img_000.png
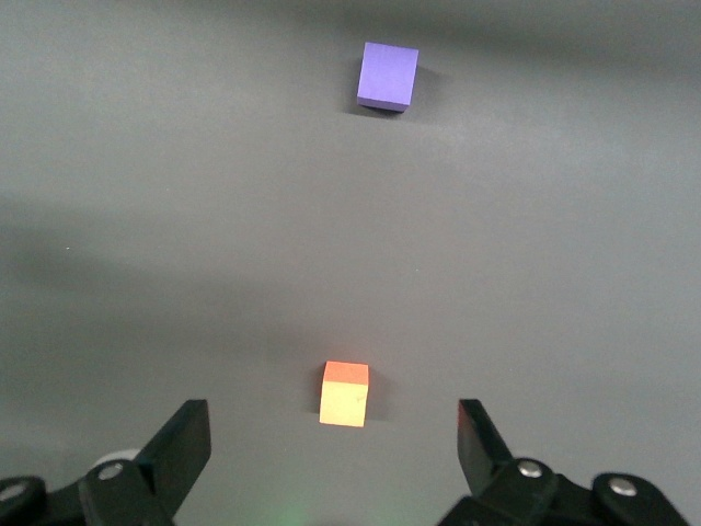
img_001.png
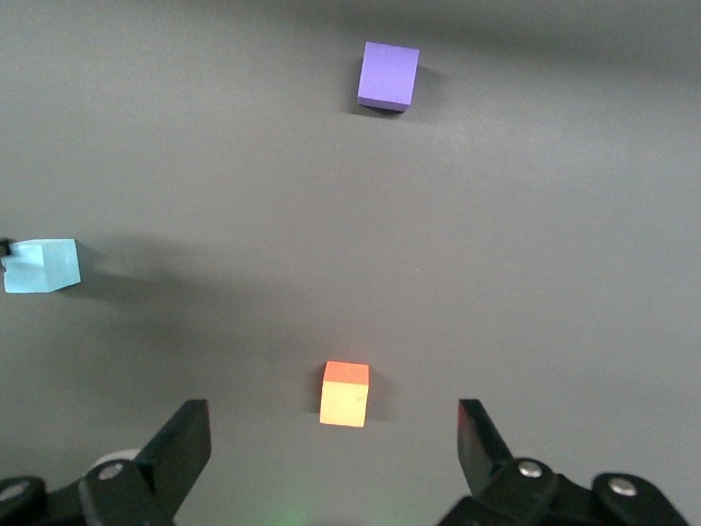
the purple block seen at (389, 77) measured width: 2.4 inches.
